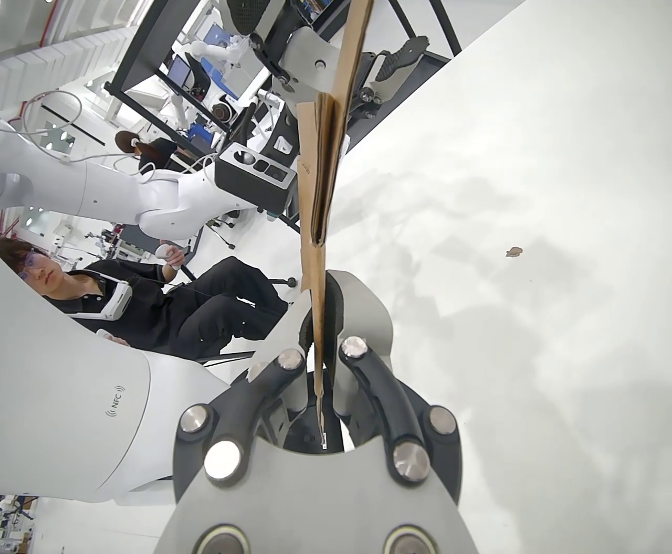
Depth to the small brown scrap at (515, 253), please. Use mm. 250 mm.
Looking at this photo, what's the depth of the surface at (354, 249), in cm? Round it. 41 cm.
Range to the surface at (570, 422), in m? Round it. 0.18 m.
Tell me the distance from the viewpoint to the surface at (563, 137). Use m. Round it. 0.25 m.
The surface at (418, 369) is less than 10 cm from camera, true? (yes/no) No.
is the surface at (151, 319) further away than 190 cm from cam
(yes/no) No.
